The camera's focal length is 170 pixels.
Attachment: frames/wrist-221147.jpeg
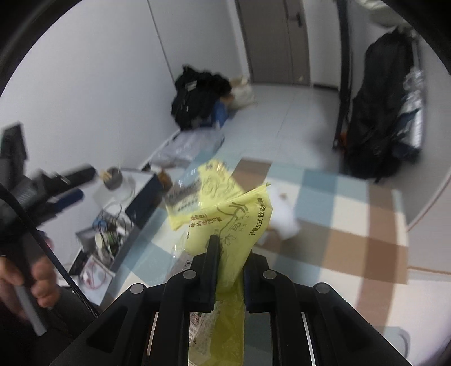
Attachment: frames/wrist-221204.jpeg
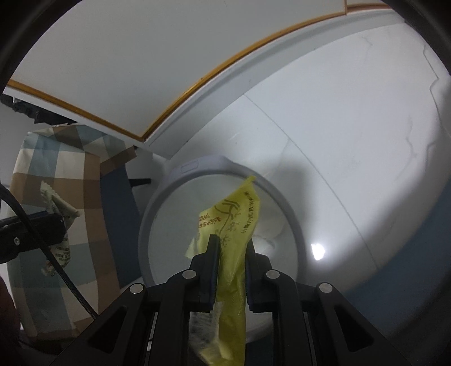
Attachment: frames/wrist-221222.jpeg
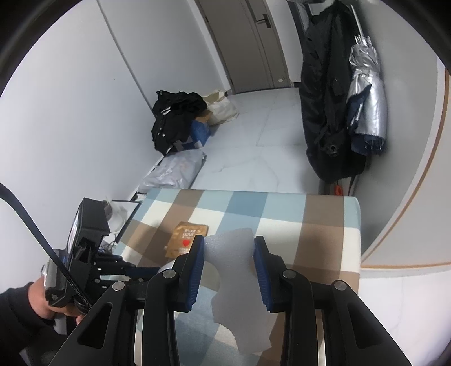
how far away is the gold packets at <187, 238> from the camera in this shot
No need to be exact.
268 mm
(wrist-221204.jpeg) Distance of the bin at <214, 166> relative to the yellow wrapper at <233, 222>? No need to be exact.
80 mm
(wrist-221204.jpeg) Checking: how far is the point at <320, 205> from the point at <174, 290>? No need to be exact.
346 mm
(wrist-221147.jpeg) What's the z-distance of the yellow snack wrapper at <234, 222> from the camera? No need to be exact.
116 mm
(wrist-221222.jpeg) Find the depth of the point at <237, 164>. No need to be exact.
1065 mm
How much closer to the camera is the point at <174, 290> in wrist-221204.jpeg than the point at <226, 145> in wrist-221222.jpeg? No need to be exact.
1187 mm
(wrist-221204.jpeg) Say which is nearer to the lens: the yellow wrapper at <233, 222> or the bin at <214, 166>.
the yellow wrapper
